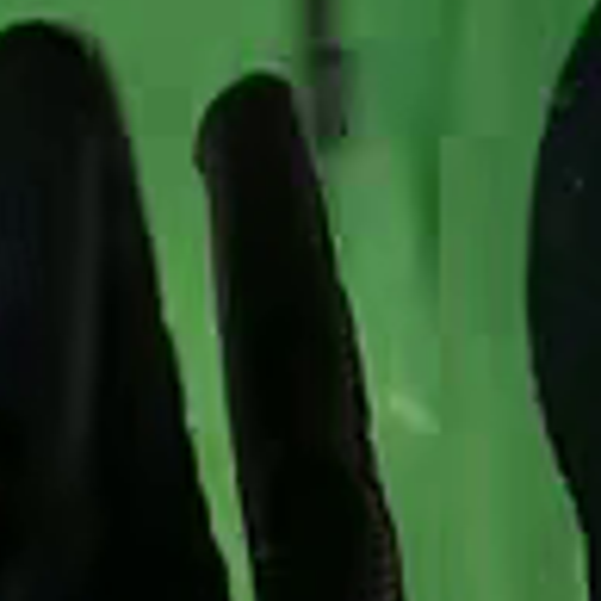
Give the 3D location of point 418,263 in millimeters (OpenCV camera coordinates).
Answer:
(192, -32, 1276)

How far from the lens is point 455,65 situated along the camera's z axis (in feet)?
4.254

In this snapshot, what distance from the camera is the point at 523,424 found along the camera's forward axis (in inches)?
54.57

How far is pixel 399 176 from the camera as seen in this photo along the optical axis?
1.258 m

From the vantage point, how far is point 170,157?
117.8 centimetres

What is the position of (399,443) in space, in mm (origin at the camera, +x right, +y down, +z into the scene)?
(166, 142, 1275)

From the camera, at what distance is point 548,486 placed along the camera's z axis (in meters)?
1.421

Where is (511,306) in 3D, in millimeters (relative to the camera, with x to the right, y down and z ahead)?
(363, 11, 1357)

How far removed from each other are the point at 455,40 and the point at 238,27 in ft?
1.212

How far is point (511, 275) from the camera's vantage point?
53.26 inches

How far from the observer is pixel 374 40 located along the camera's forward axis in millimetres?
1243

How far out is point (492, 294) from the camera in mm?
1340

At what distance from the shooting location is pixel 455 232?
1304 mm
